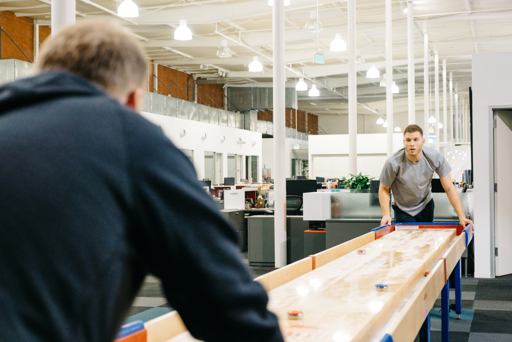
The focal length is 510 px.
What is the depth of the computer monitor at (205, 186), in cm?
1135.9
